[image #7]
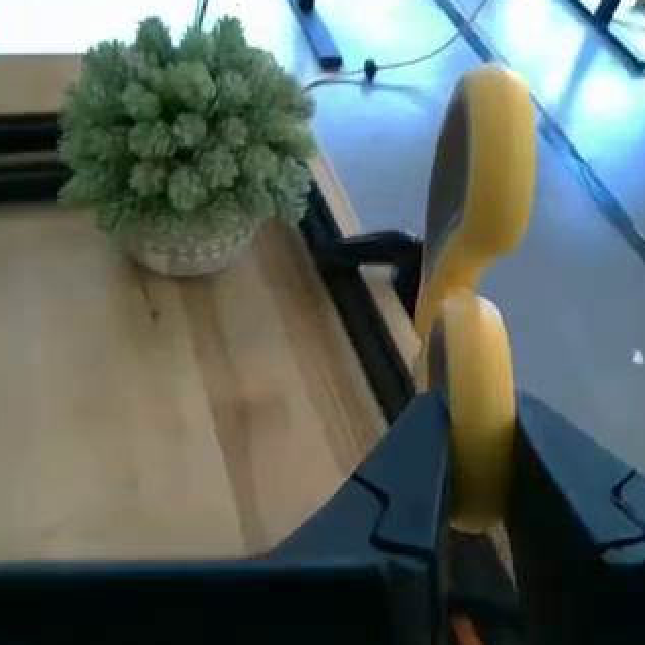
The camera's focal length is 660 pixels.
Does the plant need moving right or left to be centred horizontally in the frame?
Right

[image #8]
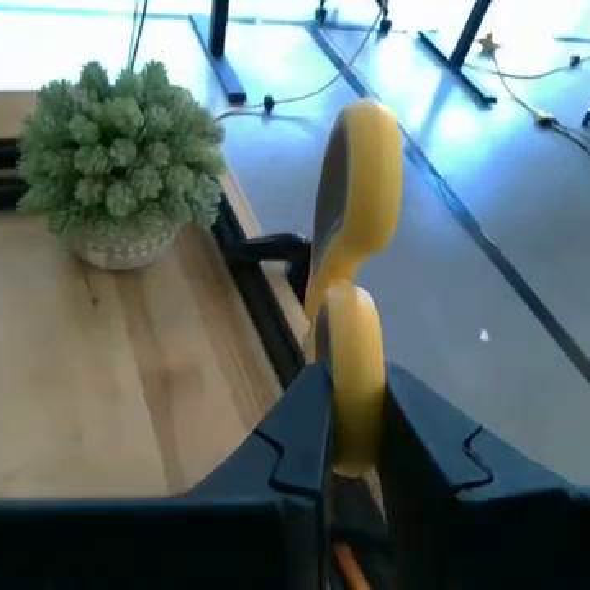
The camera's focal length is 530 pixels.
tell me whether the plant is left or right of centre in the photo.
Left

